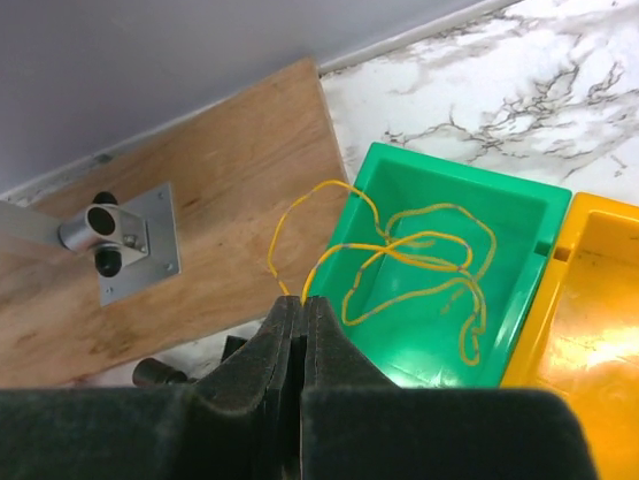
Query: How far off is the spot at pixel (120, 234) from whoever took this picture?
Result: 40.5 cm
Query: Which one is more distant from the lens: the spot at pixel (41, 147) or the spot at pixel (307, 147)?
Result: The spot at pixel (41, 147)
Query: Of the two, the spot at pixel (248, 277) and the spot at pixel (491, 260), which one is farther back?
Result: The spot at pixel (248, 277)
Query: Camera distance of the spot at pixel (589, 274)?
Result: 28.3 cm
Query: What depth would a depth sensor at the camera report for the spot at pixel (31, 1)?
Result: 35.1 cm
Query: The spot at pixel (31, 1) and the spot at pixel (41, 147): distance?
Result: 21.3 cm
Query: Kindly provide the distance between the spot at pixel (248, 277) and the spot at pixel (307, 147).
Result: 12.2 cm
